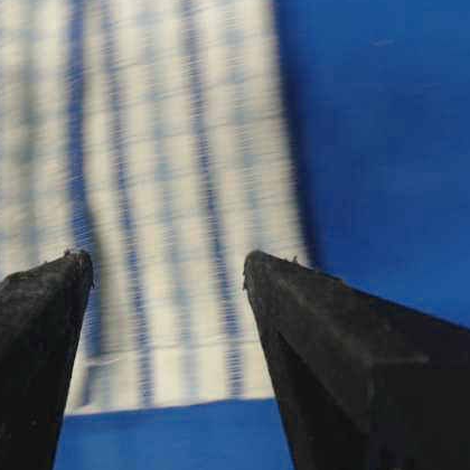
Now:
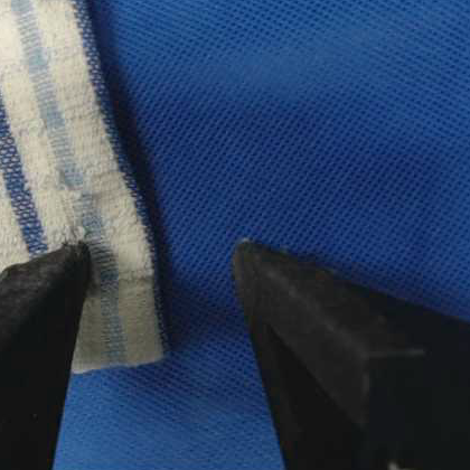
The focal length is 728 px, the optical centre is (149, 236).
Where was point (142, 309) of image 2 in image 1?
hidden
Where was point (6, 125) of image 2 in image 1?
[215, 204]
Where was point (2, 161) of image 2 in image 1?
[210, 230]
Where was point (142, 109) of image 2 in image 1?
[318, 202]
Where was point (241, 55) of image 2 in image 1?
[395, 170]
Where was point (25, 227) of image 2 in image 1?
[222, 280]
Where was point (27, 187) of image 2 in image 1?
[226, 251]
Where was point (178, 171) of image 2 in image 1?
[341, 250]
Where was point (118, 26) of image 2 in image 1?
[305, 141]
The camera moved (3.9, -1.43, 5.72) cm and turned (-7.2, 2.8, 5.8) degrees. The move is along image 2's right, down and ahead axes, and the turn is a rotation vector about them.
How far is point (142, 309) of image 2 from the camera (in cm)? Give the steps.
Match in image 1: hidden, so can't triangulate
Depth by eye ≈ 16.0 cm
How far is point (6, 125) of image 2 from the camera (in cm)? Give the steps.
Match in image 1: (215, 204)
Lens distortion: small
With the camera's turn undone = (215, 204) rotated by (7.2, -2.8, -5.8) degrees = (172, 107)
Parallax in x = 172 - 6 = 166 px
Pixels from centre = 172 - 149 = 23 px
Depth = (focal length × move right - pixels from centre × move ahead) / parallax = (728 × 3.9 - 23 × 5.72) / 166 = (2839.2 - 131.56) / 166 = 2707.64 / 166 = 16.3 cm
